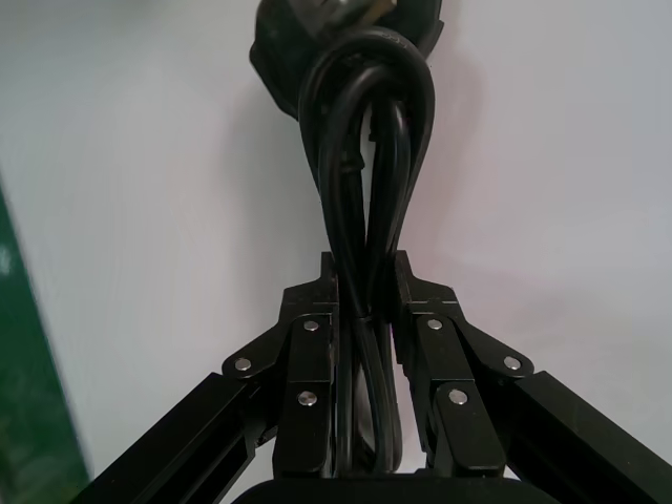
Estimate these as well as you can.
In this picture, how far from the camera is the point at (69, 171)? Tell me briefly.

The point at (69, 171) appears at a camera distance of 0.266 m.

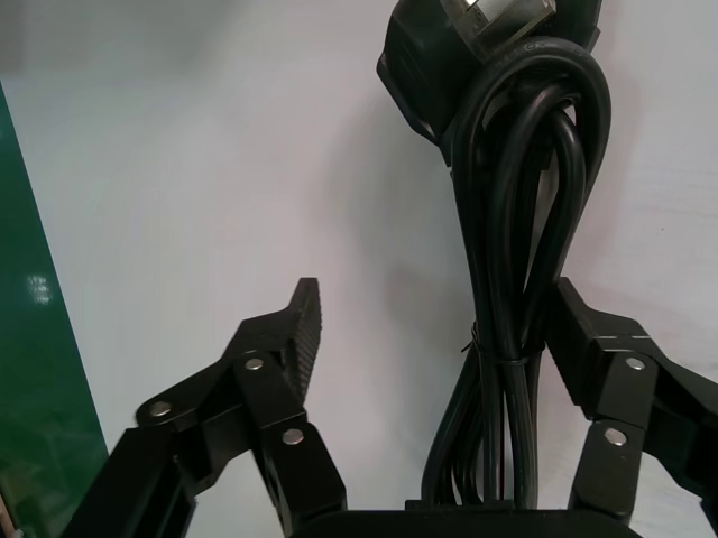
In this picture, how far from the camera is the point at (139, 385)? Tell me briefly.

The point at (139, 385) appears at a camera distance of 0.295 m.

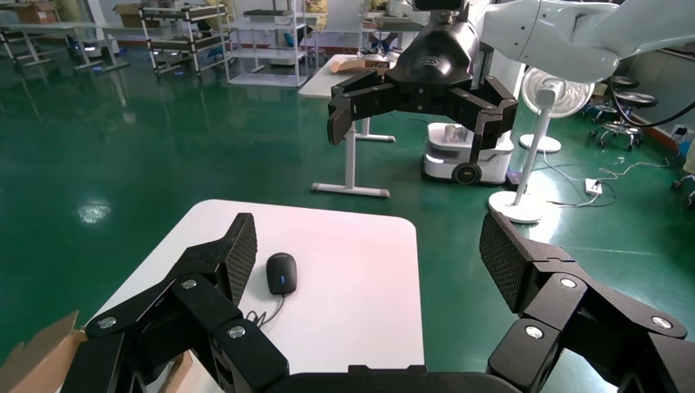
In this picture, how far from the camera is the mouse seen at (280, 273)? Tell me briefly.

The mouse seen at (280, 273) appears at a camera distance of 0.622 m.

